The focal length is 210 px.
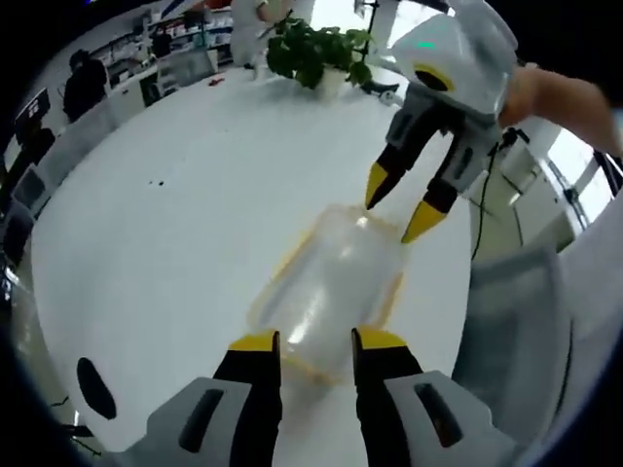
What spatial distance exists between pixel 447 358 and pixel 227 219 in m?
0.383

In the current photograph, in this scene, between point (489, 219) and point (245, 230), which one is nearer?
point (245, 230)

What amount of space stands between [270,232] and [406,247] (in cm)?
20.8

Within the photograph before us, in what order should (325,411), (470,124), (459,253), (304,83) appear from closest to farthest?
(470,124)
(325,411)
(459,253)
(304,83)

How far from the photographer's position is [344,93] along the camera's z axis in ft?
2.130

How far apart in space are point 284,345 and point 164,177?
1.218 feet

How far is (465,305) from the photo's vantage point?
0.848ft

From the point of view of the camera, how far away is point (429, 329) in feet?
0.769

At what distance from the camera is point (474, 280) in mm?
289

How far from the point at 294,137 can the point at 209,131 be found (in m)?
0.216

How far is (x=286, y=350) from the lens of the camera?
20.4 cm

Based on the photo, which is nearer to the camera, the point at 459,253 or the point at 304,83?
the point at 459,253

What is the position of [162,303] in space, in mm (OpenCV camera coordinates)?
(-202, 91, 203)

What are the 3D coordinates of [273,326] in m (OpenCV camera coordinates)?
(-0.051, 0.106, 0.217)

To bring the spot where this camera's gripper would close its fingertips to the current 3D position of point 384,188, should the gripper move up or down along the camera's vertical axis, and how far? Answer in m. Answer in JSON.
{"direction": "up", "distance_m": 0.095}

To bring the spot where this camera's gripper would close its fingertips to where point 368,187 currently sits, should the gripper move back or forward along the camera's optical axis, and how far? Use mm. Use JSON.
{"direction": "forward", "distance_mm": 71}

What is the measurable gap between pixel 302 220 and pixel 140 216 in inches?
11.44

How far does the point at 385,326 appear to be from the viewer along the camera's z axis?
233 mm

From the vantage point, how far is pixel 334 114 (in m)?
0.522

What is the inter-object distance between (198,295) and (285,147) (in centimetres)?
32.3

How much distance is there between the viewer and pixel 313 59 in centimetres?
44.4

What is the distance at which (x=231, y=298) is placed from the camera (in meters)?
0.227

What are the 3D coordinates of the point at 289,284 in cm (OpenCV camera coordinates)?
(-3.4, 6.3, 24.9)

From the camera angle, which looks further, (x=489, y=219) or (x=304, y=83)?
(x=489, y=219)

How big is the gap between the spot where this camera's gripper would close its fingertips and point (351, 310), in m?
0.133

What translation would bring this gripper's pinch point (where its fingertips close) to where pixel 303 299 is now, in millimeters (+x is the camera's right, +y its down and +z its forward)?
(-14, 29, 117)

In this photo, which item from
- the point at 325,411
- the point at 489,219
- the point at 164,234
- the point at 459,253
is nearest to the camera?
the point at 325,411
